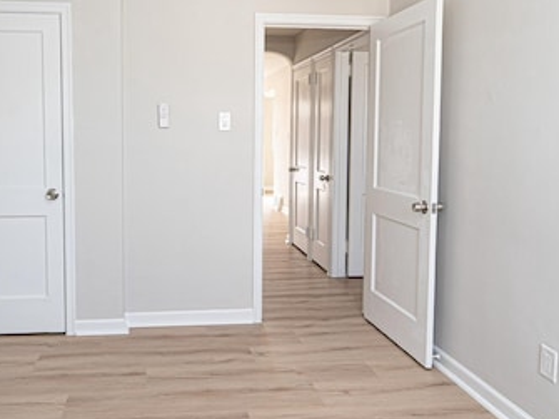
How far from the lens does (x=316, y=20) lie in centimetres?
332

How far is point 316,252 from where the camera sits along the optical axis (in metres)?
5.16

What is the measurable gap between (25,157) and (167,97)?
39.0 inches

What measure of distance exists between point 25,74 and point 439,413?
2.93 metres

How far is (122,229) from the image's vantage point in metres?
3.10

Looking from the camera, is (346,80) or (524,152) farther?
(346,80)

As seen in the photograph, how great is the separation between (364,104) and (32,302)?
319 cm

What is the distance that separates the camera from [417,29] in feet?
9.07

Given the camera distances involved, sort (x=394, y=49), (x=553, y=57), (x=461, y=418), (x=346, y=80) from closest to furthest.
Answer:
(x=553, y=57), (x=461, y=418), (x=394, y=49), (x=346, y=80)

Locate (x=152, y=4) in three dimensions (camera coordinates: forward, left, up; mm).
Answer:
(2998, 832, 1346)

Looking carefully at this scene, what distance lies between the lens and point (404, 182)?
9.84ft

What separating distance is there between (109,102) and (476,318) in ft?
7.86

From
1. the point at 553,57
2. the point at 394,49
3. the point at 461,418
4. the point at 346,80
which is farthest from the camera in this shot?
the point at 346,80

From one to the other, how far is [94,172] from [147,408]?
144 centimetres

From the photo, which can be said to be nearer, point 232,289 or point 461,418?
point 461,418

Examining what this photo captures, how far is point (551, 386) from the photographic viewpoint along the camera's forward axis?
228 centimetres

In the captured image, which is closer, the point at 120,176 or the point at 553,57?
the point at 553,57

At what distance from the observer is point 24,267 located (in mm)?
2978

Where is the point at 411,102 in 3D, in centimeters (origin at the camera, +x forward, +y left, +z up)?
(288, -72, 62)

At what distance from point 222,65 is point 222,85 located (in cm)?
13

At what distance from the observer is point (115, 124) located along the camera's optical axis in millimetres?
2961

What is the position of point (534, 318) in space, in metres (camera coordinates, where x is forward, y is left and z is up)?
(2.35, -1.06, -0.45)

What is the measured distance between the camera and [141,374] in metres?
2.68
